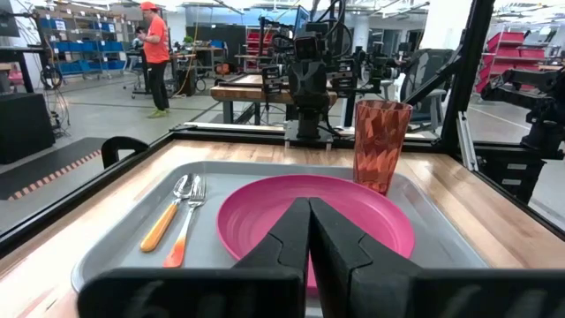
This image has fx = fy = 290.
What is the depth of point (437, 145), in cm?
72.5
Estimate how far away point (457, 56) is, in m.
0.648
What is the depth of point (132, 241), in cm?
37.0
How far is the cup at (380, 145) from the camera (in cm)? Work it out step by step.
True size: about 7.4 cm
Endpoints: (355, 139), (399, 150)
Size in the image = sqrt((399 - 355)^2 + (150 - 139)^2) = 45 px
Distance = focal length * true size / size in the image = 290 * 7.4 / 45 = 47.7 cm
